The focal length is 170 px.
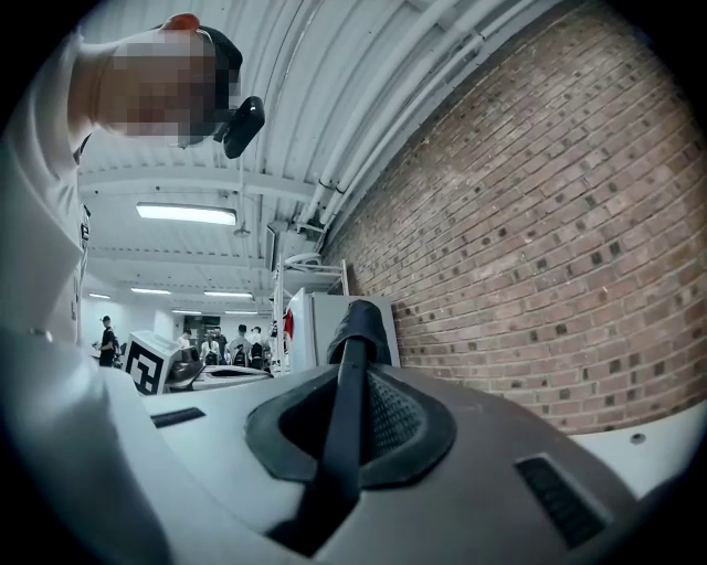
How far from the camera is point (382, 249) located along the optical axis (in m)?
1.203

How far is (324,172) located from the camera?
1.175 metres

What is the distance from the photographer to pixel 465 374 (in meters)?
0.624

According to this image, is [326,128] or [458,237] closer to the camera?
[458,237]

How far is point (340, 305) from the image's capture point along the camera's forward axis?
32.68 inches

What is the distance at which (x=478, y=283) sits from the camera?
620 millimetres

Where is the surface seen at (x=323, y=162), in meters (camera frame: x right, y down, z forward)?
(-0.342, -1.189, 1.431)

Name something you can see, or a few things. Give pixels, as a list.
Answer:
- umbrella (359,323)

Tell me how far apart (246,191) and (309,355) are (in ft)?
5.425

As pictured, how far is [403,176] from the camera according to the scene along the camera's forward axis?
3.358ft

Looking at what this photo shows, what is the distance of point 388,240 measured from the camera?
1.154m

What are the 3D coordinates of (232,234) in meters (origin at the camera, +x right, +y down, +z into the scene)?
(-1.929, -0.742, 2.173)

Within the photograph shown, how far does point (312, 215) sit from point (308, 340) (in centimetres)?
133.4

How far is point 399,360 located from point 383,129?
1.472 metres

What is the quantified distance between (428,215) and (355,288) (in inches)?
35.56

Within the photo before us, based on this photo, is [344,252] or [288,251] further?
[288,251]

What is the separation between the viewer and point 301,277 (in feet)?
4.755

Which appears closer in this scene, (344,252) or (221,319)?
(344,252)
